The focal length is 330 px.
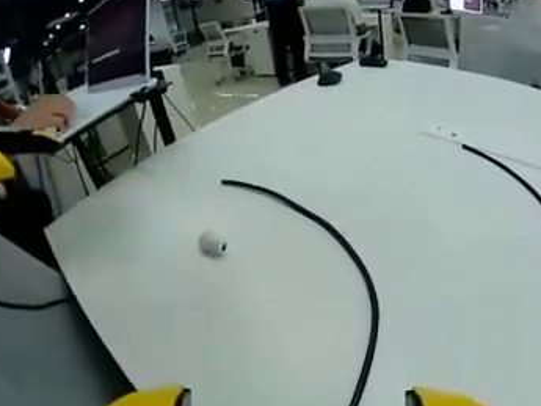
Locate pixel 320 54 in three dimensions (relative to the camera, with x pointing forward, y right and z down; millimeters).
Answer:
(2645, 402, -1304)

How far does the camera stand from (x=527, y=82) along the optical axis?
949 millimetres

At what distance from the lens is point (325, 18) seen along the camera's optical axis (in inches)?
95.20

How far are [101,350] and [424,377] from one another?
1.075ft

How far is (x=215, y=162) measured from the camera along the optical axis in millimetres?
583

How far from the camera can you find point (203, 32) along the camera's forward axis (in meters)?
4.232

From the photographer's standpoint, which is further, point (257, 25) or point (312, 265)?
point (257, 25)

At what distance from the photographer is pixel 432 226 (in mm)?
344

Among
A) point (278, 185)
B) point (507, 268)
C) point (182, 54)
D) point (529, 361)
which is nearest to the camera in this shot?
point (529, 361)

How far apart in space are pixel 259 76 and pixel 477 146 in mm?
4224

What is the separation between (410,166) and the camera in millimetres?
456

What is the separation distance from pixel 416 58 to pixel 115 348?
2.545 m

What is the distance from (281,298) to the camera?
305 mm

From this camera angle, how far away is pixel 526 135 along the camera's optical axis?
49.8 centimetres

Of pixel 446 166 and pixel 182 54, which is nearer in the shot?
pixel 446 166

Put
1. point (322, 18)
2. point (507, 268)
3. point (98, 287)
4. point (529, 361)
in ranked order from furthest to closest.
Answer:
point (322, 18), point (98, 287), point (507, 268), point (529, 361)

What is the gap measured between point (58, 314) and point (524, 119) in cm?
91.0

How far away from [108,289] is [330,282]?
265 millimetres

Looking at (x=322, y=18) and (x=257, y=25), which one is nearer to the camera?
(x=322, y=18)

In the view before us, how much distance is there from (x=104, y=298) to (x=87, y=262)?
99 mm

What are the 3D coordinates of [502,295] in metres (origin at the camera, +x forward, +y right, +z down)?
(0.246, 0.218, 0.081)

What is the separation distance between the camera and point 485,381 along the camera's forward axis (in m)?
0.187

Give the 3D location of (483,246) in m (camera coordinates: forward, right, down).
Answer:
(0.301, 0.229, 0.041)
